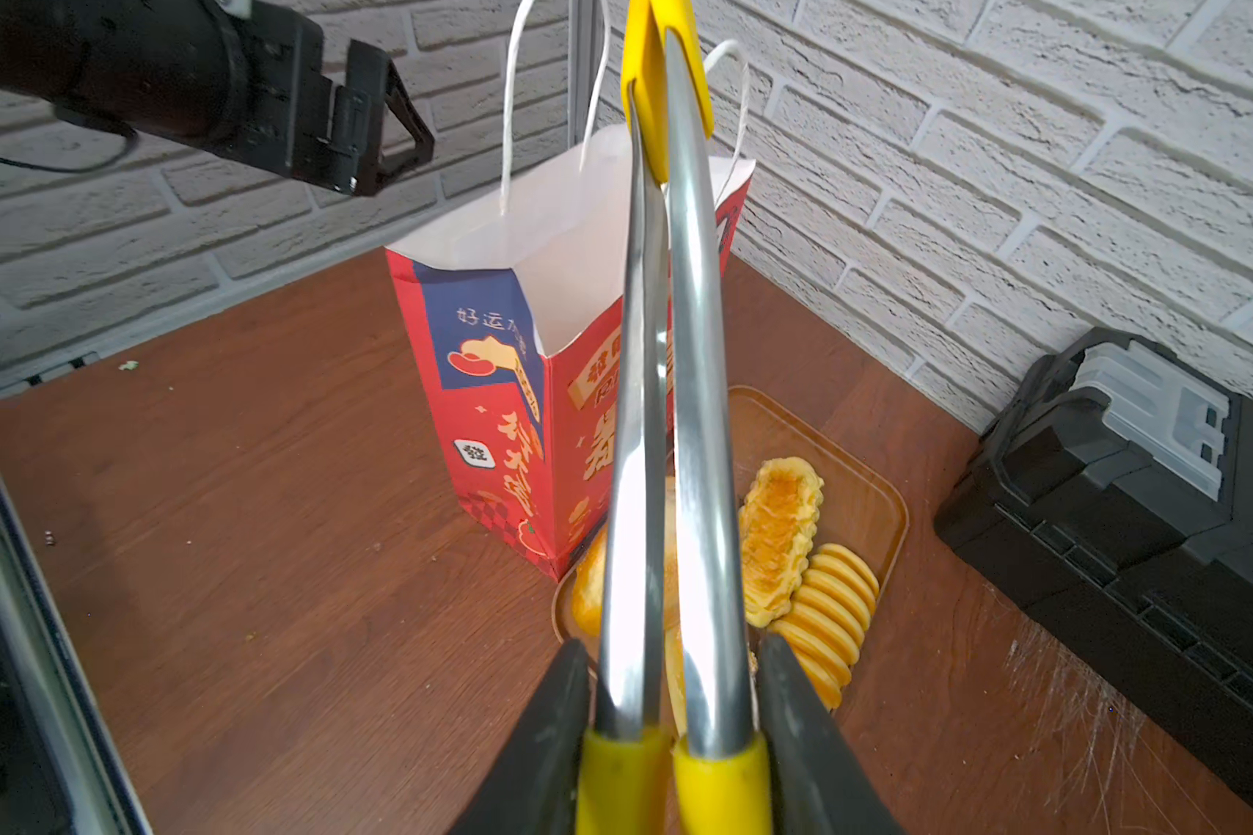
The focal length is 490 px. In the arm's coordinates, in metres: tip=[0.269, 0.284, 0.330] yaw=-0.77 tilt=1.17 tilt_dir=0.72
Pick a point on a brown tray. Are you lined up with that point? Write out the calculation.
Brown tray: pixel (866, 509)
Spot straight below the gripper: (683, 669)
Error right in the image ≈ 0.246 m
Error up in the image ≈ 0.212 m
Image right, in the arm's axes = (cos(yaw), sin(yaw)) = (cos(-0.77), sin(-0.77)) = (0.718, -0.696)
Image up, in the arm's axes = (-sin(yaw), cos(yaw)) = (0.696, 0.718)
Move = error right × image right + error up × image up = 0.246 × (0.718, -0.696) + 0.212 × (0.696, 0.718) = (0.324, -0.019) m
New position = tip + move = (0.269, 0.284) + (0.324, -0.019) = (0.593, 0.265) m
Distance to move = √(0.324² + (-0.019)²) = 0.325 m
Lined up (within 0.02 m)? 0.325 ≥ 0.02, so no
